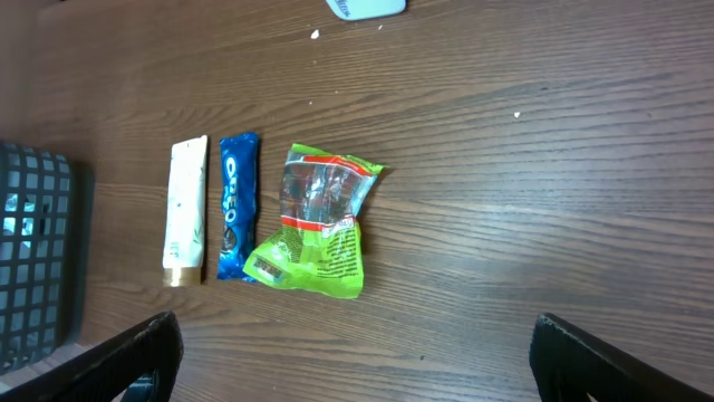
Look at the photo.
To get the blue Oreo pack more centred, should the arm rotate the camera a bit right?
no

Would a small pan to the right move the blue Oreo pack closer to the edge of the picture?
yes

